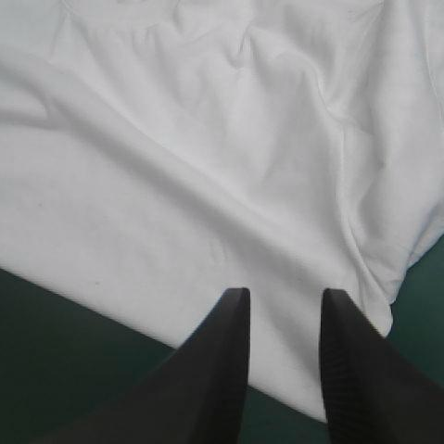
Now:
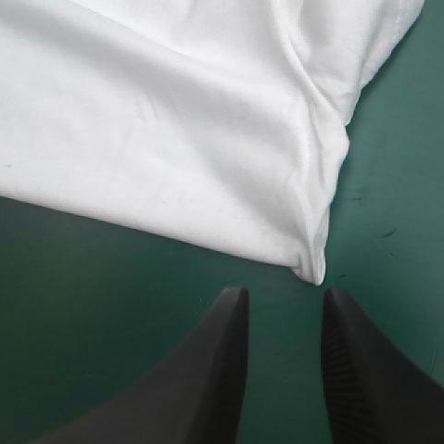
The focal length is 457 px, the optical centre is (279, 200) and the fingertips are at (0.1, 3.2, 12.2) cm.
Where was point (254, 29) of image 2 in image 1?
[319, 203]
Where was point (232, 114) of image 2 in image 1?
[291, 274]
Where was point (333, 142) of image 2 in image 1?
[378, 320]
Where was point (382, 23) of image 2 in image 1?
[431, 222]
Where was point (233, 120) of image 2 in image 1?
[291, 279]
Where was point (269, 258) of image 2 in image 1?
[309, 411]
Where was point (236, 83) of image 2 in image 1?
[299, 248]
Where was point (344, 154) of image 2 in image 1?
[387, 332]
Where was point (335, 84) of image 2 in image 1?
[385, 271]
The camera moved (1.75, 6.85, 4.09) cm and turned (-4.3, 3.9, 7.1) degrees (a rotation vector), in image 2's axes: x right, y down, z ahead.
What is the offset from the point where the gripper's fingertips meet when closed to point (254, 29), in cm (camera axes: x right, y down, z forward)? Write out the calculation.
In image 1: (319, 203)
Lens distortion: small
Without the rotation = (319, 203) rotated by (4.3, -3.9, -7.1) degrees = (286, 166)
Shift in y = 166 - 29 = 137 px
Pixels from centre = 166 - 200 = -34 px
Depth = (focal length * move down - pixels from centre * move ahead) / shift = (457 * 6.85 - (-34) * 4.09) / 137 = (3130.45 - (-139.06)) / 137 = 3269.51 / 137 = 23.9 cm
Right of the camera = (x - centre x) * depth / focal length = (254 - 279) * 23.9 / 457 = -1.3 cm
Down from the camera = (y - centre y) * depth / focal length = (29 - 200) * 23.9 / 457 = -8.9 cm
From the fingertips = (right, down, depth) - fingertips = (-1.3, -8.9, 23.9) - (0.1, 3.2, 12.2) = (-1.4, -12.1, 11.7) cm
Would the fingertips close on that exact spot? no
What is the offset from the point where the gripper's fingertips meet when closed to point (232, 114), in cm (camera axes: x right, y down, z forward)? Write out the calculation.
In image 1: (291, 274)
Lens distortion: small
Without the rotation = (291, 274) rotated by (4.3, -3.9, -7.1) degrees = (267, 239)
Shift in y = 239 - 114 = 125 px
Pixels from centre = 239 - 200 = 39 px
Depth = (focal length * move down - pixels from centre * move ahead) / shift = (457 * 6.85 - 39 * 4.09) / 125 = (3130.45 - 159.51) / 125 = 2970.94 / 125 = 23.8 cm
Right of the camera = (x - centre x) * depth / focal length = (232 - 279) * 23.8 / 457 = -2.4 cm
Down from the camera = (y - centre y) * depth / focal length = (114 - 200) * 23.8 / 457 = -4.5 cm
From the fingertips = (right, down, depth) - fingertips = (-2.4, -4.5, 23.8) - (0.1, 3.2, 12.2) = (-2.5, -7.7, 11.6) cm
Would the fingertips close on that exact spot? no
